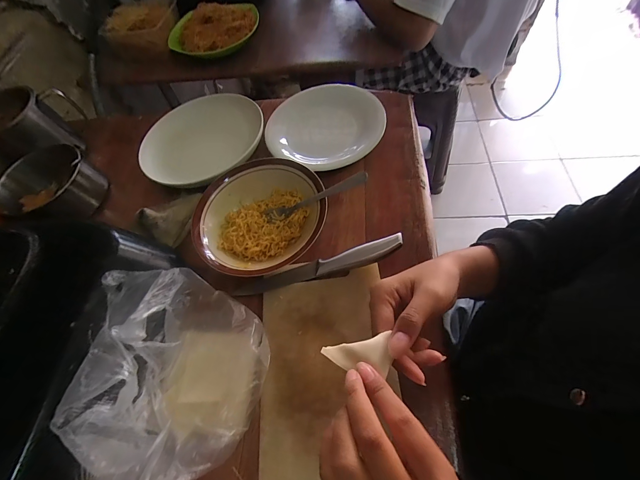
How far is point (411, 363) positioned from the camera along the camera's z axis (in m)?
0.215

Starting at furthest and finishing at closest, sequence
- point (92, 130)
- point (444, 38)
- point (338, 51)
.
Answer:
point (444, 38)
point (338, 51)
point (92, 130)

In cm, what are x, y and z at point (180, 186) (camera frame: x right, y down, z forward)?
(-21.8, -8.3, 45.2)

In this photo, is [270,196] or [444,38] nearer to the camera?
[270,196]

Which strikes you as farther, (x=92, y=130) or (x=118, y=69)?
(x=118, y=69)

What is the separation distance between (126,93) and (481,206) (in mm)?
1381

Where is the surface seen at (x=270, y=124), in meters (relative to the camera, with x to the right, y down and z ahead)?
(-0.081, -0.189, 0.477)

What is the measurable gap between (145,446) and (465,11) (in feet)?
3.299

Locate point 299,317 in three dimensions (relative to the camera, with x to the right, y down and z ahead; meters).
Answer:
(-0.024, 0.092, 0.348)

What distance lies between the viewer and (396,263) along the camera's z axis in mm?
371

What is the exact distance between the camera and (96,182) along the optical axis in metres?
0.507

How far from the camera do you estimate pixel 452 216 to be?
4.154 ft

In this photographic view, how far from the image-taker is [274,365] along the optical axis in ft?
1.073

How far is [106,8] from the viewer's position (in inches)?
31.35

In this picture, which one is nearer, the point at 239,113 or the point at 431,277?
the point at 431,277

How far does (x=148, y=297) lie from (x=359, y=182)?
10.06 inches

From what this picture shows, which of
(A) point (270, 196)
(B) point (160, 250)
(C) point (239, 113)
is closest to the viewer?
(B) point (160, 250)

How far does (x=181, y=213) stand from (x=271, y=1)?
67.8 centimetres

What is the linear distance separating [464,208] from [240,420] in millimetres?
1264

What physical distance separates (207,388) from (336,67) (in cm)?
66.4

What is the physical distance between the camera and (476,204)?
1.284 m

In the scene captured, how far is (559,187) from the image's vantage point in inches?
49.42

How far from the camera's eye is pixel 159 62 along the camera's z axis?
0.687m
